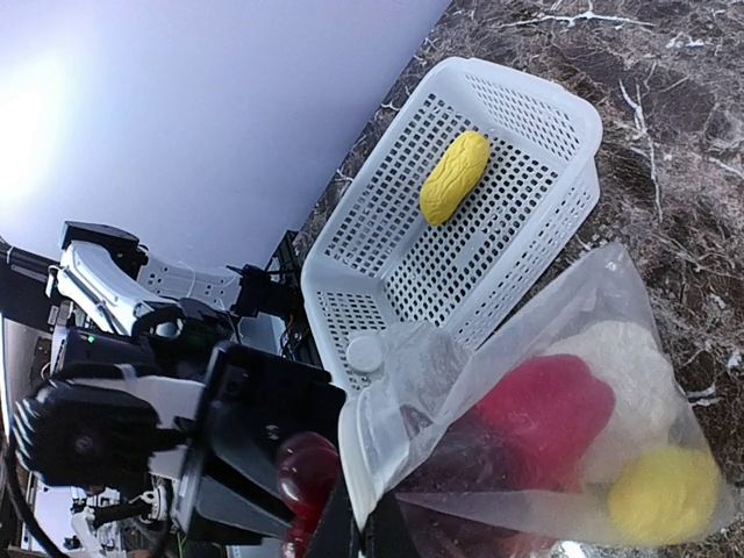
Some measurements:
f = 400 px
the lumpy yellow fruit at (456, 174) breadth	2.0 in
